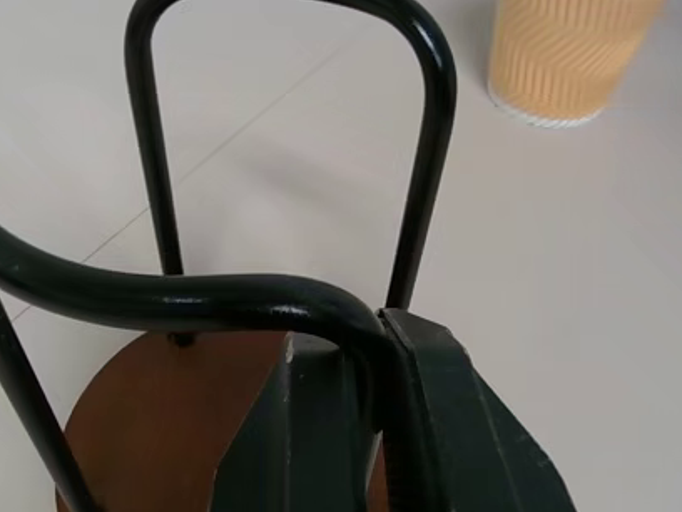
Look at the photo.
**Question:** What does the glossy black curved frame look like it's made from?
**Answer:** It looks like bent metal rod or tubing with a shiny black finish.

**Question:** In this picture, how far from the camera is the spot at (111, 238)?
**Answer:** About 9.8 inches

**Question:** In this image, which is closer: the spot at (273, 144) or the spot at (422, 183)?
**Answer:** The spot at (422, 183)

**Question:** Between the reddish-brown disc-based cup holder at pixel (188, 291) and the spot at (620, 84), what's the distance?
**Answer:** About 12.4 inches

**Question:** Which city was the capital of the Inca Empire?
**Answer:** Cusco

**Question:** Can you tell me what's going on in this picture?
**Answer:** A dark gripper reaches in from the bottom of the view, close to a glossy black looped frame with a round reddish-brown base. A light orange cup with a ribbed texture sits off to the upper right. Everything is set against a plain, pale surface.

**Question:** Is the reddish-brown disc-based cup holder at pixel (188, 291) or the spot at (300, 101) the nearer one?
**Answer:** The reddish-brown disc-based cup holder at pixel (188, 291)

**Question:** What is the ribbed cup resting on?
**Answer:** The ribbed cup is on the pale surface, off to the side of the black frame.

